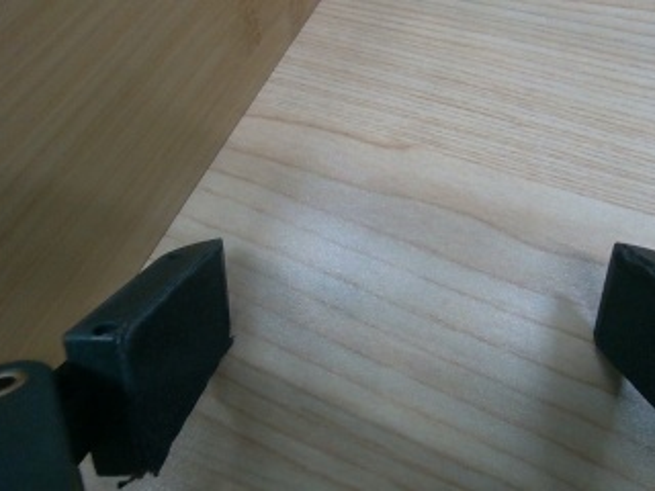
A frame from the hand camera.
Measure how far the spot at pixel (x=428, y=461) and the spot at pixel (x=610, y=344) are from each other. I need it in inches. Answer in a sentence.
The vector from the spot at pixel (x=428, y=461) to the spot at pixel (x=610, y=344) has a length of 1.8 inches.
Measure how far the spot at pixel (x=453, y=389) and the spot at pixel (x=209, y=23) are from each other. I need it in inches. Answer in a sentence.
The vector from the spot at pixel (x=453, y=389) to the spot at pixel (x=209, y=23) has a length of 4.0 inches.
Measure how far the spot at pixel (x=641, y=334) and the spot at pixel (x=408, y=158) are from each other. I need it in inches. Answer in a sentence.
The vector from the spot at pixel (x=641, y=334) to the spot at pixel (x=408, y=158) has a length of 2.8 inches.
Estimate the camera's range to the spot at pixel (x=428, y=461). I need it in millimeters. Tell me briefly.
The depth of the spot at pixel (x=428, y=461) is 87 millimeters.
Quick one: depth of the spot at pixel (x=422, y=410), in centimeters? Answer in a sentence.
Measured from the camera, the spot at pixel (x=422, y=410) is 9.2 centimeters away.
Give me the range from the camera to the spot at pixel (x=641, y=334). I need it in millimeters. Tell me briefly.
The spot at pixel (x=641, y=334) sits 72 millimeters from the camera.
